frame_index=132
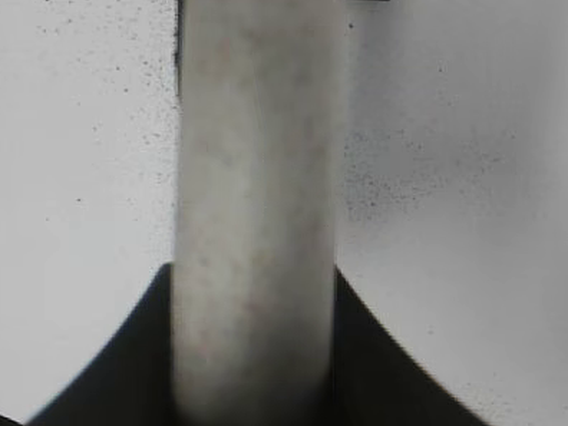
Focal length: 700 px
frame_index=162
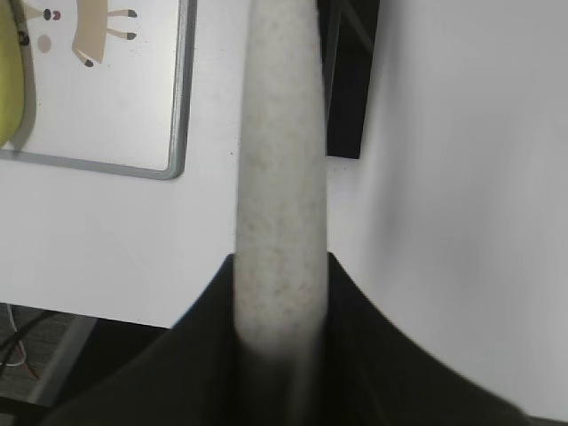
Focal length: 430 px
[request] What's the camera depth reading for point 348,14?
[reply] approximately 0.217 m
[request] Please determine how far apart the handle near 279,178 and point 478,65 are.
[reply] approximately 0.289 m
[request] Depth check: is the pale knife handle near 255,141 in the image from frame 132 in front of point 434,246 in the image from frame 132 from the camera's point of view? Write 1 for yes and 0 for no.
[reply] 1
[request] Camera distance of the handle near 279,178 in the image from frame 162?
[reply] approximately 0.073 m
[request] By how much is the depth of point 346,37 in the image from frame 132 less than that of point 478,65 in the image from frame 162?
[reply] 0.107 m
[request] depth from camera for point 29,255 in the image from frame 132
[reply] approximately 0.234 m
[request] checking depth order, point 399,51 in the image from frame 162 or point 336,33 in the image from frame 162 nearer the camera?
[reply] point 336,33 in the image from frame 162
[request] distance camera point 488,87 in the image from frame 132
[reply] approximately 0.213 m
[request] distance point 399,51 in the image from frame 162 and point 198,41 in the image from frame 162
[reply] approximately 0.147 m
